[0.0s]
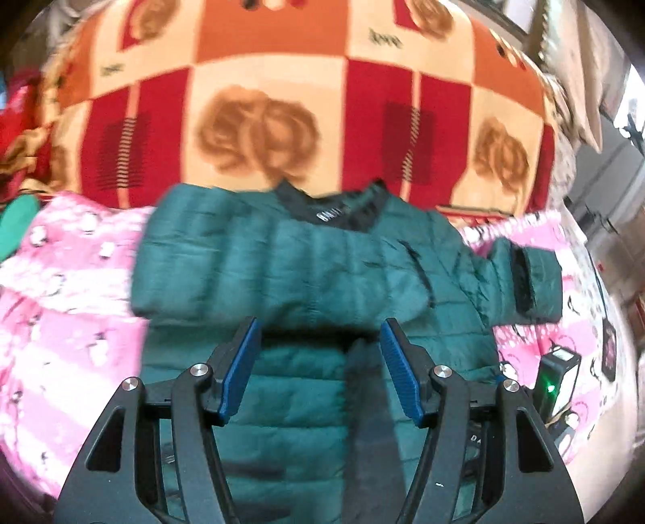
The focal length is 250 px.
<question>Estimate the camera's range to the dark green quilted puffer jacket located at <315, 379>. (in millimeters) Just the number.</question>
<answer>216</answer>
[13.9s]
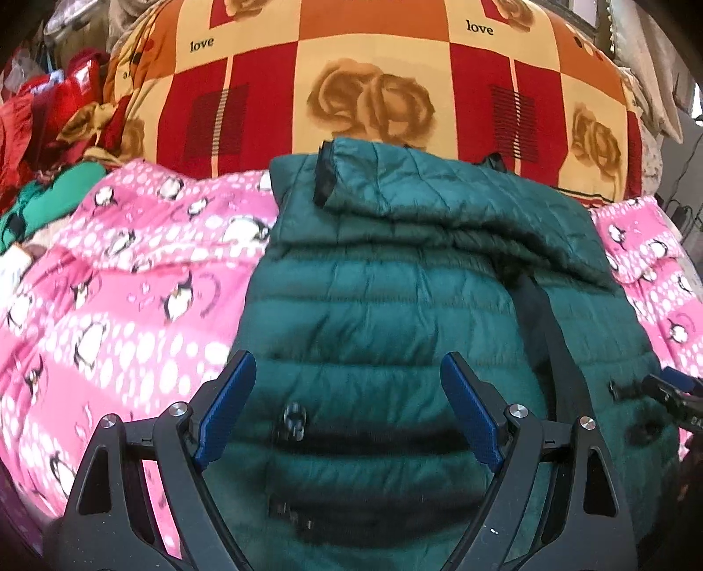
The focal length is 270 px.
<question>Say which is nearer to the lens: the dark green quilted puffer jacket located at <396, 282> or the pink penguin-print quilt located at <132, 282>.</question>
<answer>dark green quilted puffer jacket</answer>
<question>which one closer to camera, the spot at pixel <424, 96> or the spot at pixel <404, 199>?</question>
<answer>spot at pixel <404, 199></answer>
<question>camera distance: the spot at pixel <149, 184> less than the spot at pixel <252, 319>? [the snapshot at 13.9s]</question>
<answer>No.</answer>
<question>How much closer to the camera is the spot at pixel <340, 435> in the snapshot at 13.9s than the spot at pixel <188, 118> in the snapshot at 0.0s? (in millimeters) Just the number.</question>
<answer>191</answer>
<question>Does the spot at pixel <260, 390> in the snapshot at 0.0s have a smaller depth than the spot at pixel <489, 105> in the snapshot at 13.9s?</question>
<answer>Yes.</answer>
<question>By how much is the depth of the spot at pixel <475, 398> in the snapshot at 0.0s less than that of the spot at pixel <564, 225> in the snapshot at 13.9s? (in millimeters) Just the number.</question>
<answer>188</answer>
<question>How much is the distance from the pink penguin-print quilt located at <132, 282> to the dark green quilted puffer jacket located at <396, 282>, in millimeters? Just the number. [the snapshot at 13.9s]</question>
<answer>271</answer>
